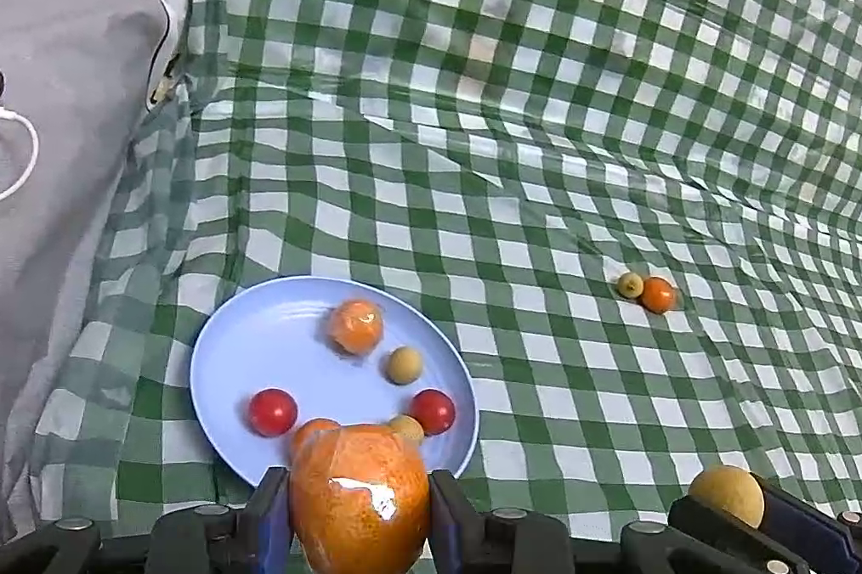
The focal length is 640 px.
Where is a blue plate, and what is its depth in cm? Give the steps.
Location: (264, 340)
Edges: (191, 384), (467, 371)
Size in the image = √((467 − 191)² + (384 − 371)²) = 276 px
Actual size ≈ 19.8 cm
Distance from the camera = focal length × actual size / size in the image = 640 × 19.8 / 276 = 45.9 cm
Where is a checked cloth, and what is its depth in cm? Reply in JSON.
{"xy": [501, 53], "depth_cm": 71.9}
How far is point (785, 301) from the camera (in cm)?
67.9
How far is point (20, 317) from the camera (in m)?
0.33
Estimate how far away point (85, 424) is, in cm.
34.3
